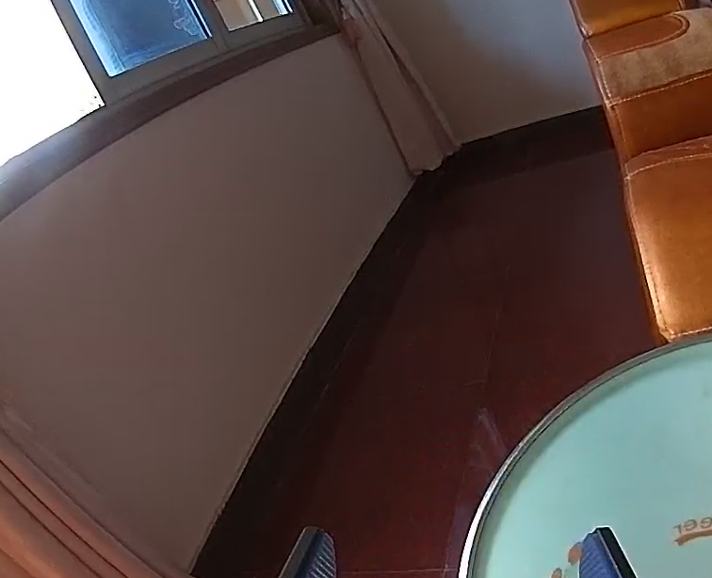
> Tell me how far into the scene the point at (168,140) sits, measured from the camera.
~133.4 cm
> Quick one: the point at (490,495) or the point at (646,134), which is farther out from the camera?
The point at (646,134)
> Measure the straight-line distance from the point at (168,140) to the point at (490,495).
~130.5 cm
